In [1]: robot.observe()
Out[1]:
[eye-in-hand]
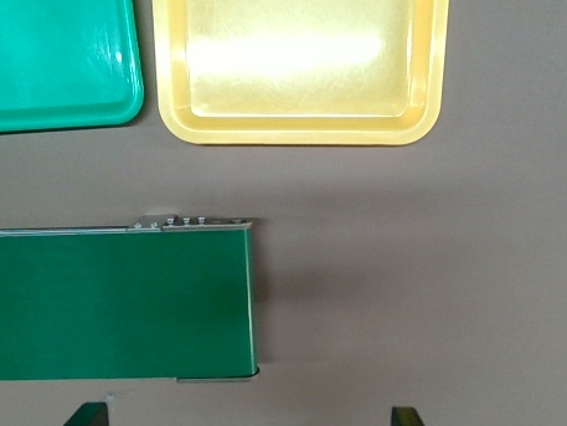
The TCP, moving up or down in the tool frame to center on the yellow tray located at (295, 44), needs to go 8 inches up.
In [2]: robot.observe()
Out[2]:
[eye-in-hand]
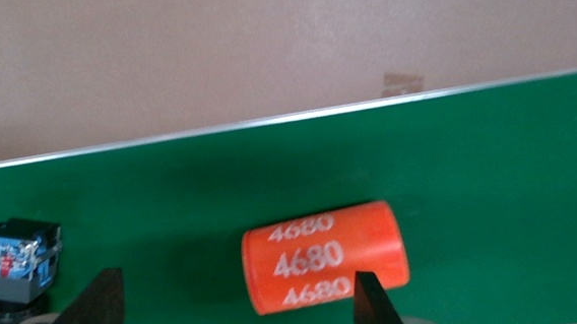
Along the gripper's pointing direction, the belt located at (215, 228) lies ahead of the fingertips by 3 inches.
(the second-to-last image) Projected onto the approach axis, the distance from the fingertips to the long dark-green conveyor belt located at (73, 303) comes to 12 inches.
